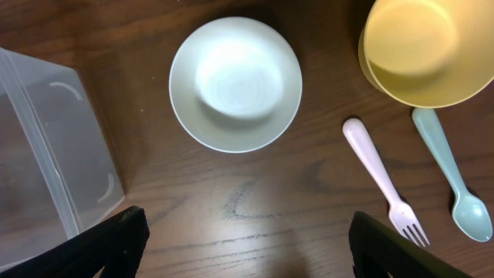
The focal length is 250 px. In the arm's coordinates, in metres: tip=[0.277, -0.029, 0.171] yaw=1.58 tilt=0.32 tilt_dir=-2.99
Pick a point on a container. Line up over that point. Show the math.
Container: pixel (60, 188)
Spot straight below the gripper: (253, 151)
Gap right in the picture ≈ -0.146 m
Gap up in the picture ≈ -0.016 m
Picture right, in the arm's axes = (cos(yaw), sin(yaw)) = (cos(1.58), sin(1.58)) = (-0.009, 1.000)
Picture up, in the arm's axes = (-sin(yaw), cos(yaw)) = (-1.000, -0.009)
Move = gap right × picture right + gap up × picture up = -0.146 × (-0.009, 1.000) + (-0.016) × (-1.000, -0.009) = (0.017, -0.146) m
Goal = tip + move = (0.277, -0.029) + (0.017, -0.146) = (0.294, -0.175) m
Distance to move = √(0.017² + (-0.146)²) = 0.147 m
Lined up already (within 0.02 m)? 0.147 ≥ 0.02, so no
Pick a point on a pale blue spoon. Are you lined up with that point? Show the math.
Pale blue spoon: pixel (471, 213)
Spot straight below the gripper: (253, 151)
Gap right in the picture ≈ 0.236 m
Gap up in the picture ≈ -0.064 m
Picture right, in the arm's axes = (cos(yaw), sin(yaw)) = (cos(1.58), sin(1.58)) = (-0.009, 1.000)
Picture up, in the arm's axes = (-sin(yaw), cos(yaw)) = (-1.000, -0.009)
Move = gap right × picture right + gap up × picture up = 0.236 × (-0.009, 1.000) + (-0.064) × (-1.000, -0.009) = (0.062, 0.237) m
Goal = tip + move = (0.277, -0.029) + (0.062, 0.237) = (0.339, 0.208) m
Distance to move = √(0.062² + 0.237²) = 0.245 m
Lined up (within 0.02 m)? 0.245 ≥ 0.02, so no
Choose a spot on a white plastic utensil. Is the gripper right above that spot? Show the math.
White plastic utensil: pixel (404, 219)
Spot straight below the gripper: (253, 151)
Gap right in the picture ≈ 0.167 m
Gap up in the picture ≈ -0.074 m
Picture right, in the arm's axes = (cos(yaw), sin(yaw)) = (cos(1.58), sin(1.58)) = (-0.009, 1.000)
Picture up, in the arm's axes = (-sin(yaw), cos(yaw)) = (-1.000, -0.009)
Move = gap right × picture right + gap up × picture up = 0.167 × (-0.009, 1.000) + (-0.074) × (-1.000, -0.009) = (0.072, 0.168) m
Goal = tip + move = (0.277, -0.029) + (0.072, 0.168) = (0.349, 0.139) m
Distance to move = √(0.072² + 0.168²) = 0.183 m
Lined up (within 0.02 m)? 0.183 ≥ 0.02, so no
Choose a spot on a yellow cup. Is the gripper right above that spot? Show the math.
Yellow cup: pixel (426, 43)
Spot straight below the gripper: (253, 151)
Gap right in the picture ≈ 0.173 m
Gap up in the picture ≈ 0.113 m
Picture right, in the arm's axes = (cos(yaw), sin(yaw)) = (cos(1.58), sin(1.58)) = (-0.009, 1.000)
Picture up, in the arm's axes = (-sin(yaw), cos(yaw)) = (-1.000, -0.009)
Move = gap right × picture right + gap up × picture up = 0.173 × (-0.009, 1.000) + 0.113 × (-1.000, -0.009) = (-0.115, 0.172) m
Goal = tip + move = (0.277, -0.029) + (-0.115, 0.172) = (0.162, 0.143) m
Distance to move = √((-0.115)² + 0.172²) = 0.207 m
Lined up (within 0.02 m)? 0.207 ≥ 0.02, so no
